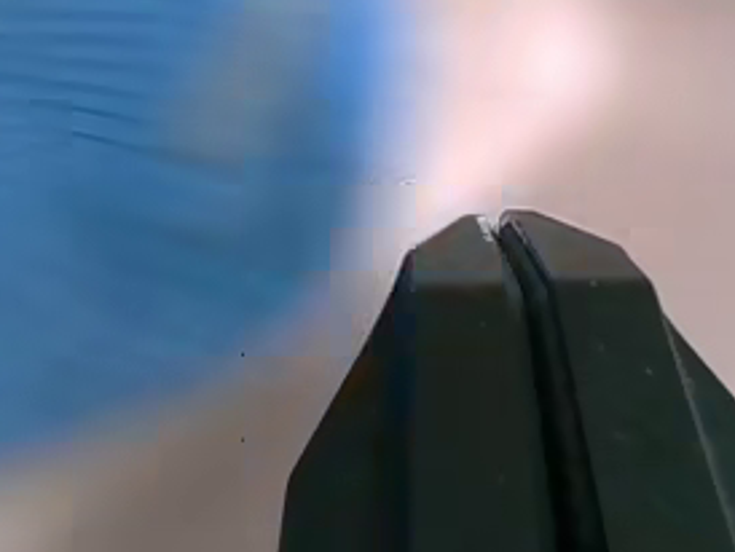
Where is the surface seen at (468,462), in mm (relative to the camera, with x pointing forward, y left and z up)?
(64, -6, -11)

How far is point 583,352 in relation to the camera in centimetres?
6.9

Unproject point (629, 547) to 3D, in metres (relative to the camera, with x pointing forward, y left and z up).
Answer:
(0.059, -0.014, -0.015)

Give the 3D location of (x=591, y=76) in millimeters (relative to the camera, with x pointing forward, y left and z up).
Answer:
(237, -52, 46)

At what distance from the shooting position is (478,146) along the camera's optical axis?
229 millimetres

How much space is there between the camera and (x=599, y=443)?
64 mm

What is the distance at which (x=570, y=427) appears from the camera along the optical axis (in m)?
0.066

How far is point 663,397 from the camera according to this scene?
2.62 inches

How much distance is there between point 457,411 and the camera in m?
0.066

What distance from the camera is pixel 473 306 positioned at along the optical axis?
2.91 inches

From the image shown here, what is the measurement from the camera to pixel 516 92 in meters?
0.231

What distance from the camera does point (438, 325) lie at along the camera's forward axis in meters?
0.072

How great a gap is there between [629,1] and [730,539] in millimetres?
192
